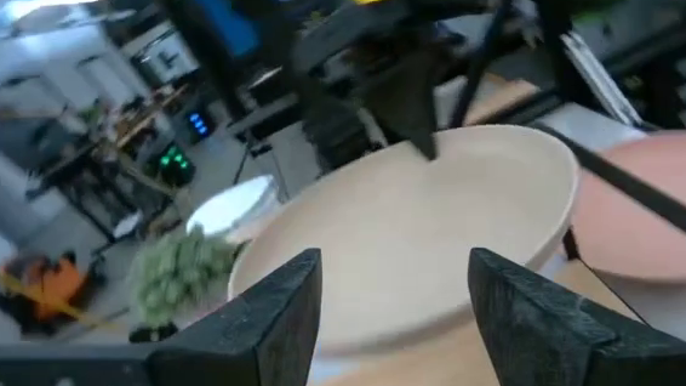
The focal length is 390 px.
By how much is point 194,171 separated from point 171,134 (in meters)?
0.471

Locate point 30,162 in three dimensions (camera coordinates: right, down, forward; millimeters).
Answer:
(-2881, -283, 3761)

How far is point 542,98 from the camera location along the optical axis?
0.618 meters

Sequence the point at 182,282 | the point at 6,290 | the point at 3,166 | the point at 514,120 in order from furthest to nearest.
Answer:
the point at 3,166, the point at 6,290, the point at 514,120, the point at 182,282

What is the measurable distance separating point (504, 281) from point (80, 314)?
394.2cm

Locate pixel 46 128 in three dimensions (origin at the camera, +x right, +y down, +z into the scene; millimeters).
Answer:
(-2761, -603, 3799)

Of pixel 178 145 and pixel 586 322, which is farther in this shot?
pixel 178 145

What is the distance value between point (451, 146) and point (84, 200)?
4440mm

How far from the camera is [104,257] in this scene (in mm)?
4003

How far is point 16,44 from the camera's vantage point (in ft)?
12.687

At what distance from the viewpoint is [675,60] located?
564mm

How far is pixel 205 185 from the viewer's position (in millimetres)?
4113

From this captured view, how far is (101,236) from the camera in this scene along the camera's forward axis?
13.208 feet

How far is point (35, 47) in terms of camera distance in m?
3.933

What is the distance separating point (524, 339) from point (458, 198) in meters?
0.172

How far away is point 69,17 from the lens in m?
4.038

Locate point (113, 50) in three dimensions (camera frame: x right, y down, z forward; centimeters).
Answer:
(-237.6, -147.5, 421.1)

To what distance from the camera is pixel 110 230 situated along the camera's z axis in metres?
4.012

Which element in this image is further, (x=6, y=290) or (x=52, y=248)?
(x=52, y=248)

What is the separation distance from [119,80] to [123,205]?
1326 millimetres

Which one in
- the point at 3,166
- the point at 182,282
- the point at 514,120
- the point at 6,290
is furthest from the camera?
the point at 3,166

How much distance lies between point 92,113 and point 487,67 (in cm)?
453.0

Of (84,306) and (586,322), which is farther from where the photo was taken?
(84,306)
